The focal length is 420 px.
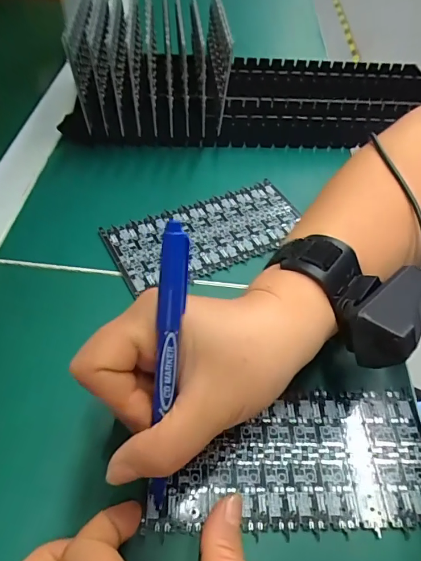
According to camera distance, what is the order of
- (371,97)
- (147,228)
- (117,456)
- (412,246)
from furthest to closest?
(371,97) → (147,228) → (412,246) → (117,456)

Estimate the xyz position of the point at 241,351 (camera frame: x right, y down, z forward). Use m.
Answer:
(0.014, 0.033, 0.195)

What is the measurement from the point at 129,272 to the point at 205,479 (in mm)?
153

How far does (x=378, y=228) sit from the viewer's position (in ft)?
0.897

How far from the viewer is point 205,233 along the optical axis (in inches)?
13.45

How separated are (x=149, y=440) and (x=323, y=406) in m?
0.120

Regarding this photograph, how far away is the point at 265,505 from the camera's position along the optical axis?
219 millimetres

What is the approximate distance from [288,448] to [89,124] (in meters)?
0.326

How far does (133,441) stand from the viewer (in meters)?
0.185

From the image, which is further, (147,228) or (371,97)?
(371,97)

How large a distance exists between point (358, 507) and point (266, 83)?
429mm

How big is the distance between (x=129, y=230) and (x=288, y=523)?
0.231 meters

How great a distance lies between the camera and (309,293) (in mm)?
230

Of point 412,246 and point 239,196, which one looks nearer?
point 412,246

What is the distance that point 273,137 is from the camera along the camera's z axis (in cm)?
43.5

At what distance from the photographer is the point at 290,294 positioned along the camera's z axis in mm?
227

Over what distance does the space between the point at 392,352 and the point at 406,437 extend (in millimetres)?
72

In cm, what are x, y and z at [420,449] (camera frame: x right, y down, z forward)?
(12.2, 9.8, 24.3)

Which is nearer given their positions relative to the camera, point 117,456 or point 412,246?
point 117,456

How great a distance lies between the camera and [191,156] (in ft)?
1.395

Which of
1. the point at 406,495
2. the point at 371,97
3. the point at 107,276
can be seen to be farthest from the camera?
the point at 371,97

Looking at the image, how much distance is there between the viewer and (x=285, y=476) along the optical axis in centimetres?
22.9

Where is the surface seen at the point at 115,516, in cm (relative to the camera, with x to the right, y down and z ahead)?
(-4.5, 11.2, 19.8)
